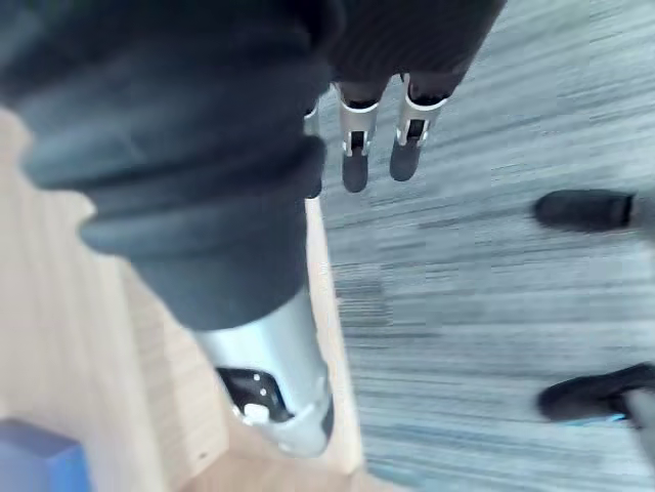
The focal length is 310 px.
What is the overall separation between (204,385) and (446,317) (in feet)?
1.873

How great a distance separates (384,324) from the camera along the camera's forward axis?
644mm

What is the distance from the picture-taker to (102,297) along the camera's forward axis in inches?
11.53

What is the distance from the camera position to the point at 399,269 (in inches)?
24.29

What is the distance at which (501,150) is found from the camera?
1.687 ft

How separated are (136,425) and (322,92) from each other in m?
0.351

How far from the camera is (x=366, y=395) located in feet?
2.241

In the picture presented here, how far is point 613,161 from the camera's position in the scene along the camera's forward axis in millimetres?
451

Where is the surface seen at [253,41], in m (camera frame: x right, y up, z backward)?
(-0.009, 0.031, -0.044)

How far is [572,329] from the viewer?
0.497 metres

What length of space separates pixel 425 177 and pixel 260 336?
1.893ft

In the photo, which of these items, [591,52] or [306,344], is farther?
[591,52]

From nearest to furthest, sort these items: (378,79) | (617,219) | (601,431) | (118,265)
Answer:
1. (378,79)
2. (118,265)
3. (617,219)
4. (601,431)

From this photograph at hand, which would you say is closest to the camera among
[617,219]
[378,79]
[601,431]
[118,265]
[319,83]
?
[319,83]

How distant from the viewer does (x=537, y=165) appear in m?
0.494

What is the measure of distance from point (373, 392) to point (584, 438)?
363 mm

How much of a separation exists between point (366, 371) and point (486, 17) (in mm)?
681

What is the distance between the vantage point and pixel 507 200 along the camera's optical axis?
518 millimetres

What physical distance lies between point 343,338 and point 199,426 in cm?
39.1

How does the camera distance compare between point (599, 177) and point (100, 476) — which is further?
point (599, 177)

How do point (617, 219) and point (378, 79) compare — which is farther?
point (617, 219)

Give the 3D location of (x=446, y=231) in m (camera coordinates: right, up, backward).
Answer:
(0.236, 0.050, -0.568)

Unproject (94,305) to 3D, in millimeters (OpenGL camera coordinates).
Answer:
(-214, -46, -299)
